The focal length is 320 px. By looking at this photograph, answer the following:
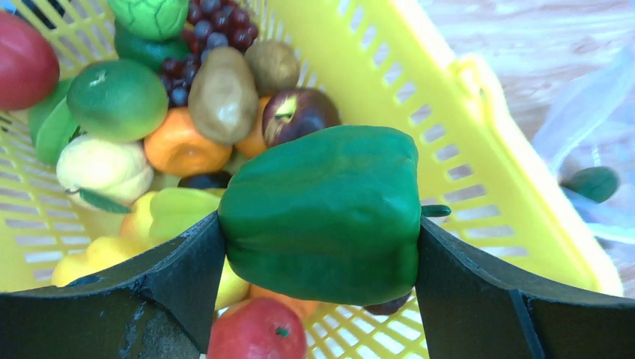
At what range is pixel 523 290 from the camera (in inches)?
2.70

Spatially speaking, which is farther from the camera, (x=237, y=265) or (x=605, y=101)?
(x=605, y=101)

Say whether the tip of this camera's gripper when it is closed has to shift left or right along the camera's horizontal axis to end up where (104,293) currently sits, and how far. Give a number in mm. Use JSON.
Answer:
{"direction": "left", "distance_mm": 41}

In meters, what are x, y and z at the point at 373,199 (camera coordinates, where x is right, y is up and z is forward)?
(0.017, -0.006, 0.114)

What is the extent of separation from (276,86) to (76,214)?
238mm

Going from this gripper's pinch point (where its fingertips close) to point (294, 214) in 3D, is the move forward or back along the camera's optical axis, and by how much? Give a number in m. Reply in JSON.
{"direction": "back", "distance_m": 0.030}

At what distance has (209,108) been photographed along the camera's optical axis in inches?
10.43

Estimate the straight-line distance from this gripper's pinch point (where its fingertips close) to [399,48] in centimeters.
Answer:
12.7

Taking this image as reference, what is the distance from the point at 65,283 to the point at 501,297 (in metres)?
0.266

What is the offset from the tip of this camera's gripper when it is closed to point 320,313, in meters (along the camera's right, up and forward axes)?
(-0.001, -0.118, 0.186)

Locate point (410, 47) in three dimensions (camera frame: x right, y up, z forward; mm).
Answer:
(53, 82, 197)

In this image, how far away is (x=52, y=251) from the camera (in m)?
0.262

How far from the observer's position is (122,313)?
0.066m

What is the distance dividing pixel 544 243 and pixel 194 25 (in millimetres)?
359

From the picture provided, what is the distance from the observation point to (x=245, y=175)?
140 millimetres

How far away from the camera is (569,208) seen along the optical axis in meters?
0.174

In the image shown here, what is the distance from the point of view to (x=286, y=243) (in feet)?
0.402

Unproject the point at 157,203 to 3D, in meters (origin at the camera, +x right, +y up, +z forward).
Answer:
(-0.141, -0.018, 0.274)

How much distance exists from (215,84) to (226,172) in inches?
4.00

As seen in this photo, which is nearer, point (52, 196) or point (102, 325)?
point (102, 325)

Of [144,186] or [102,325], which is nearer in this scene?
[102,325]

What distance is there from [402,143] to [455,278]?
59mm

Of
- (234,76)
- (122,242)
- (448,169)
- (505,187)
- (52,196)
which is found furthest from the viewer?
(52,196)

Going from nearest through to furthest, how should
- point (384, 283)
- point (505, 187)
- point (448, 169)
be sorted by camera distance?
point (384, 283), point (505, 187), point (448, 169)

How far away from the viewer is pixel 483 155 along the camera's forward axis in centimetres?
19.1

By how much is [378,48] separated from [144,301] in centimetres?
20.5

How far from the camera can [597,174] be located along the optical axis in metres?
0.376
